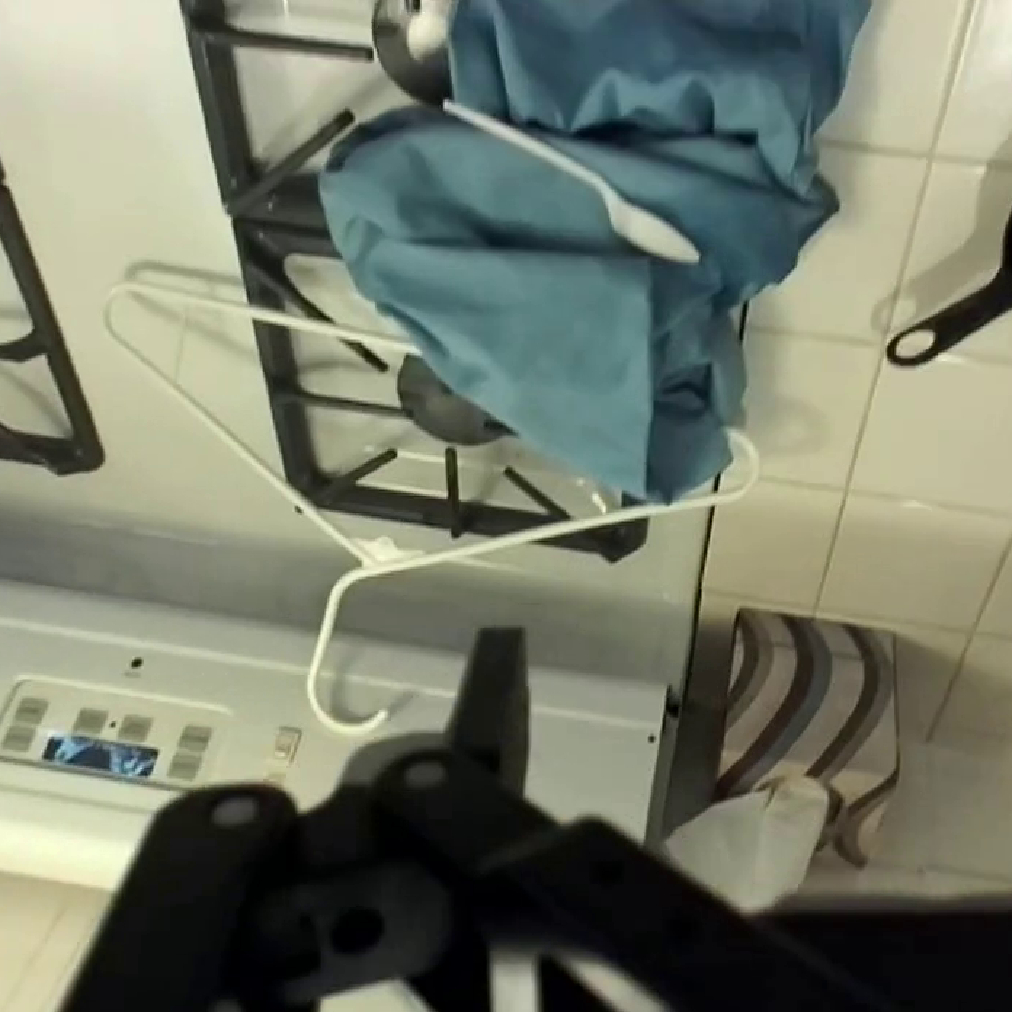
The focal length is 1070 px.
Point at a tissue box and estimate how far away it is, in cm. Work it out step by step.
Pixel: (809, 724)
Edges: (724, 727), (897, 747)
Apparent size = √((897 - 724)² + (747 - 727)²) = 174 px
Physical size ≈ 11.2 cm
Depth = focal length · physical size / apparent size = 1070 · 11.2 / 174 = 68.9 cm
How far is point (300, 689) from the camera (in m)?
0.683
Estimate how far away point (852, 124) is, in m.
0.535
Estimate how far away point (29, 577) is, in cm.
90.8
